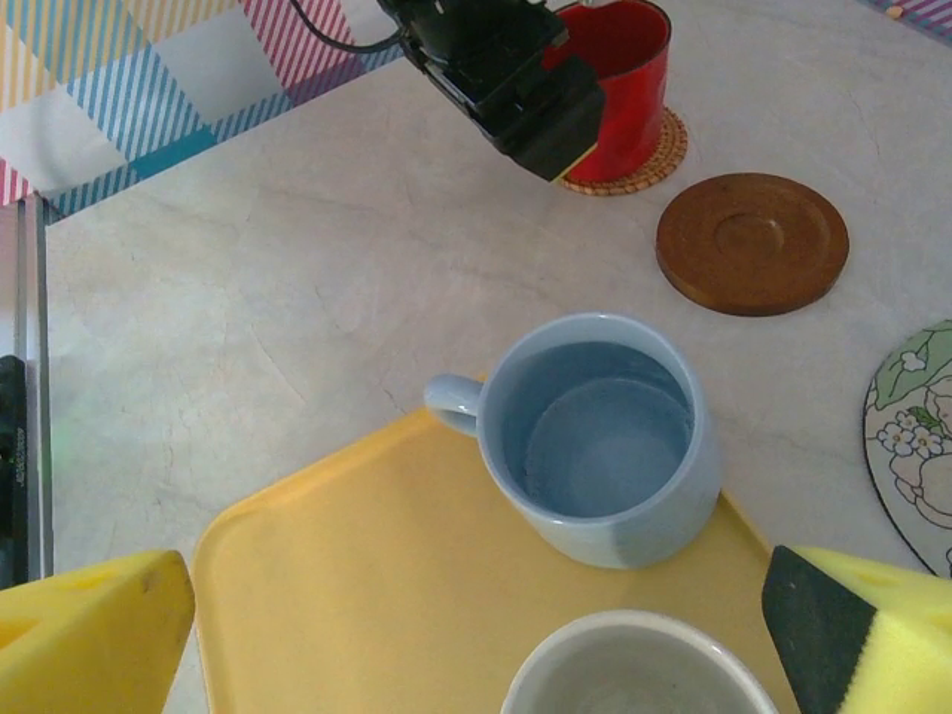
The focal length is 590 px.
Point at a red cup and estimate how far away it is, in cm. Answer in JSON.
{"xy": [619, 37], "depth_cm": 38.4}
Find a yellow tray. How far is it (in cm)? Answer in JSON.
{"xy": [381, 583], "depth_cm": 30.5}
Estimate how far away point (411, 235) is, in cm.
43.5
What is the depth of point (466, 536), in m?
0.309
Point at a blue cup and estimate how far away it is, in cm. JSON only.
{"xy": [589, 420], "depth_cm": 31.2}
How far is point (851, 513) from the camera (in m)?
0.278
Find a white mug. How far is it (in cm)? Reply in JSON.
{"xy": [619, 661], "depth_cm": 22.6}
